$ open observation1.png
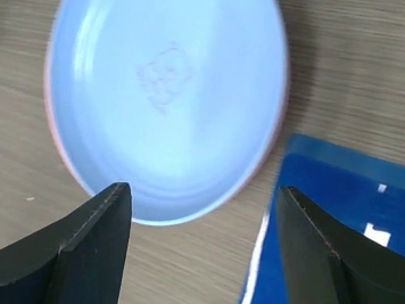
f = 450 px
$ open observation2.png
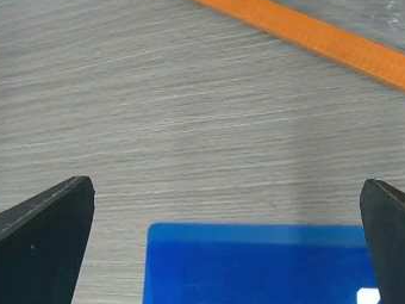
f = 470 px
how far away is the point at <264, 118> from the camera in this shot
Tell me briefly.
Roughly 33.6 centimeters from the viewpoint.
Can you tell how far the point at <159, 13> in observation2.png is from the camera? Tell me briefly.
Looks like 39.7 centimeters.
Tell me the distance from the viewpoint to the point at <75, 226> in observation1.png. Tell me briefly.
It's about 10.3 centimeters away.
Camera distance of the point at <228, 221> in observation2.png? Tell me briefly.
That's 33.5 centimeters.
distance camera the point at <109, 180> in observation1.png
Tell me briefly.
That's 33.4 centimeters.
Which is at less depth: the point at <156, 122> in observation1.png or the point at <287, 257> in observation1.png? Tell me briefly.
That would be the point at <287, 257> in observation1.png.
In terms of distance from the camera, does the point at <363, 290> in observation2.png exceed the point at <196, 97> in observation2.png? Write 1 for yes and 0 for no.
0
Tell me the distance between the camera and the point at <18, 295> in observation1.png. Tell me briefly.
It's 6.5 centimeters away.
